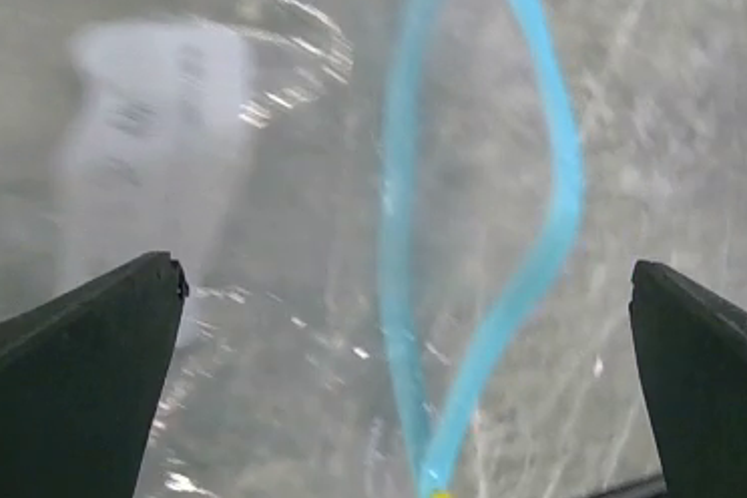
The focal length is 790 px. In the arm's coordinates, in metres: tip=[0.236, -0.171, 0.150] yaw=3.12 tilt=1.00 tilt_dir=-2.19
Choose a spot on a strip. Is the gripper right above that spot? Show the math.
Strip: pixel (565, 167)
Going straight down, the gripper lands at: (139, 198)
Offset right in the picture ≈ 0.204 m
Offset up in the picture ≈ -0.001 m
Picture right, in the arm's axes = (cos(yaw), sin(yaw)) = (cos(3.12), sin(3.12)) = (-1.000, 0.022)
Picture up, in the arm's axes = (-sin(yaw), cos(yaw)) = (-0.022, -1.000)
Move = offset right * picture right + offset up * picture up = 0.204 * (-1.000, 0.022) + (-0.001) * (-0.022, -1.000) = (-0.204, 0.005) m
New position = tip + move = (0.236, -0.171) + (-0.204, 0.005) = (0.032, -0.166) m
Length of the move = sqrt((-0.204)^2 + 0.005^2) = 0.204 m
Lined up (within 0.02 m)? 0.204 >= 0.02, so no
